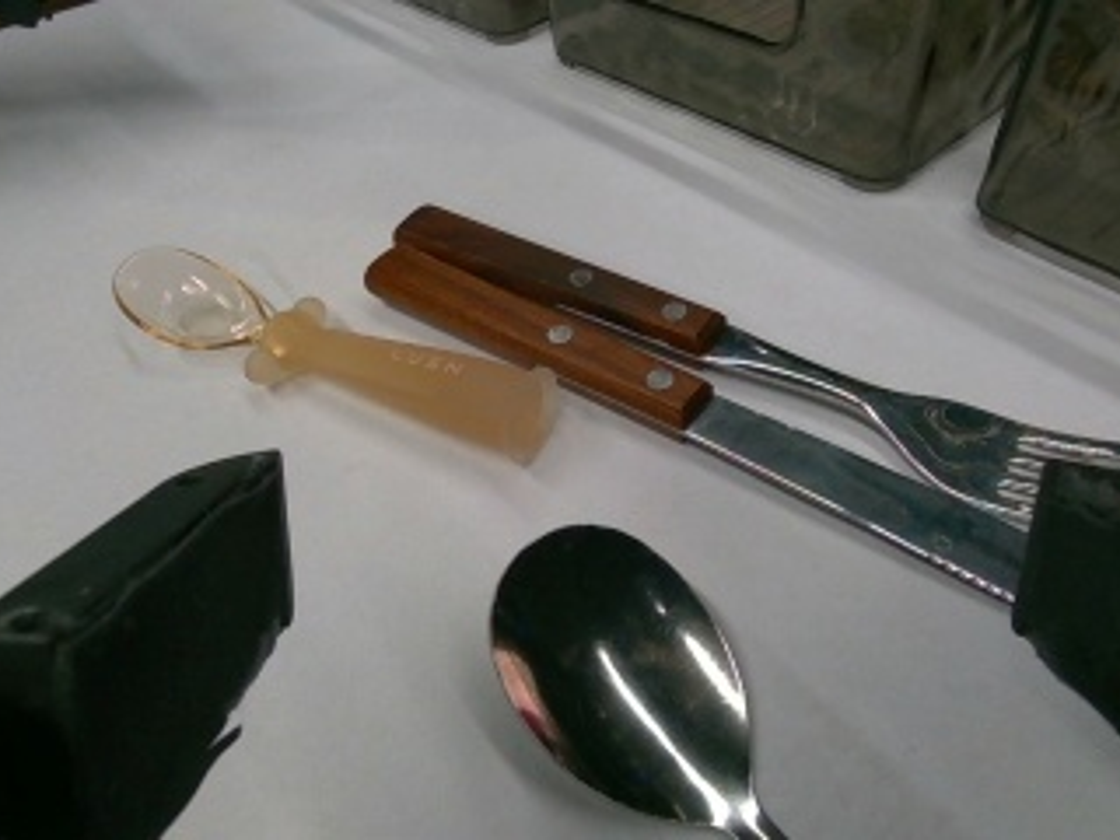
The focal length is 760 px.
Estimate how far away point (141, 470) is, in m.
0.18
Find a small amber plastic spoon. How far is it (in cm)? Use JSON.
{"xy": [397, 369], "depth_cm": 17.2}
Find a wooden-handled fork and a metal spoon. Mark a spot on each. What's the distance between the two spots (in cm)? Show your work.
Wooden-handled fork: at (568, 285), depth ~ 18.5 cm
Metal spoon: at (621, 677), depth ~ 11.8 cm
Difference in the image plane ~ 7.3 cm
Depth difference = 18.5 - 11.8 = 6.7 cm
Straight-line distance = sqrt(difference in the image plane**2 + depth difference**2) = sqrt(7.3**2 + 6.7**2) = 9.9 cm
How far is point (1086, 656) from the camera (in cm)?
7.7
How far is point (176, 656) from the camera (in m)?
0.06
